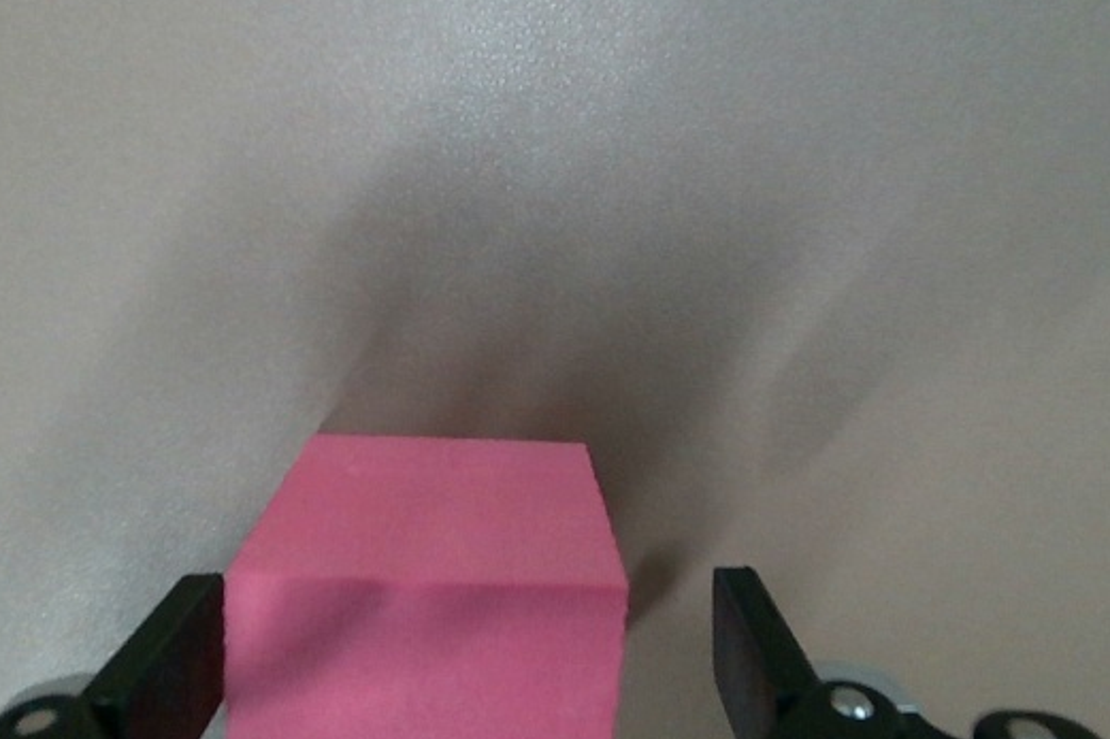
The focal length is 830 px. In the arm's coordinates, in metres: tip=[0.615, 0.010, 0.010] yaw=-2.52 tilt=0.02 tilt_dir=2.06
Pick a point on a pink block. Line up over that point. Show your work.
Pink block: pixel (425, 595)
Where the gripper would land: (472, 580)
Gap right in the picture ≈ -0.003 m
Gap up in the picture ≈ 0.021 m
Picture right, in the arm's axes = (cos(yaw), sin(yaw)) = (cos(-2.52), sin(-2.52)) = (-0.813, -0.582)
Picture up, in the arm's axes = (-sin(yaw), cos(yaw)) = (0.582, -0.813)
Move = gap right × picture right + gap up × picture up = -0.003 × (-0.813, -0.582) + 0.021 × (0.582, -0.813) = (0.015, -0.015) m
Target = tip + move = (0.615, 0.010) + (0.015, -0.015) = (0.630, -0.005) m
Length of the move = √(0.015² + (-0.015)²) = 0.021 m
Lined up before moving (within 0.02 m)? 0.021 ≥ 0.02, so no
